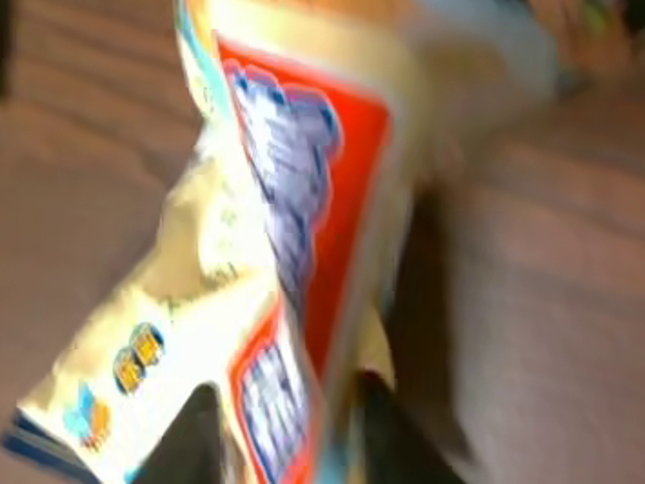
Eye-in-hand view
(1) Pixel column 164, row 35 is how far from the camera, in inches?
Solution: 6.8 inches
(2) I'd like to know which is nearer the camera: pixel column 524, row 181 or pixel column 113, row 295.
Solution: Pixel column 524, row 181
(3) Which object has the greater depth, pixel column 478, row 328 or pixel column 293, row 213?
Solution: Pixel column 478, row 328
(4) Distance, pixel column 102, row 233 to pixel column 478, row 328, in inches?
Solution: 4.9 inches
